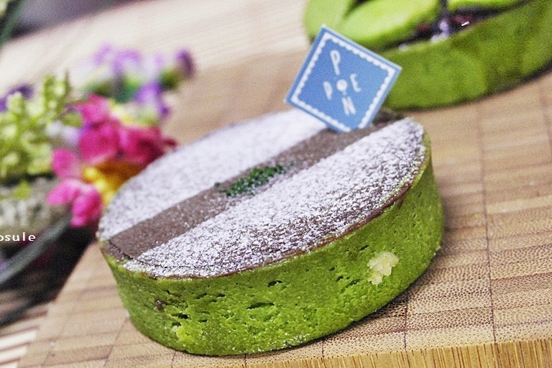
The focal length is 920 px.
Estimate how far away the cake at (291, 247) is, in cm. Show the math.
Opposite edges: (116, 287), (436, 182)
Real size ≈ 8.4 cm
Size in pixels = √((436 − 116)² + (287 − 182)²) = 337 px
Distance from the camera = focal length × real size ÷ size in pixels = 920 × 8.4 ÷ 337 = 22.9 cm
